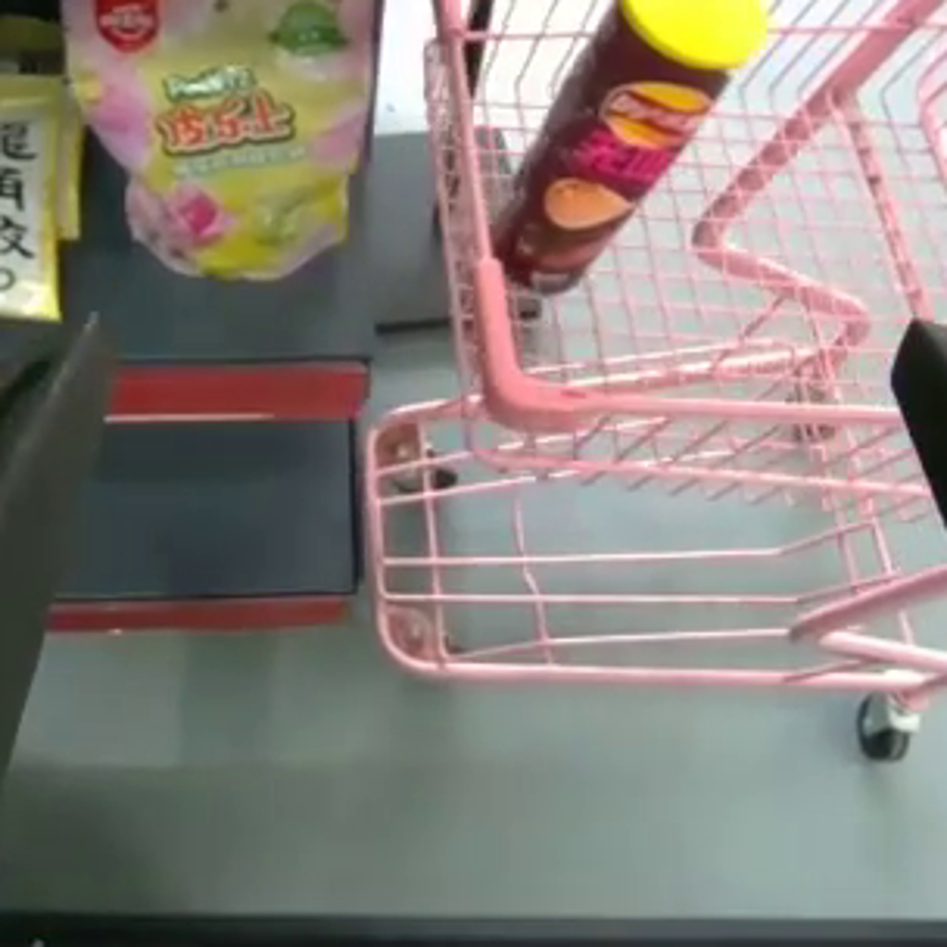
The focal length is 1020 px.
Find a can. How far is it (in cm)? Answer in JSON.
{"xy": [683, 26], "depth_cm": 44.4}
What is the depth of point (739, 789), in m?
1.12
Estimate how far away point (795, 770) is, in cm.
113.1
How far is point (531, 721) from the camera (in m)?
1.11
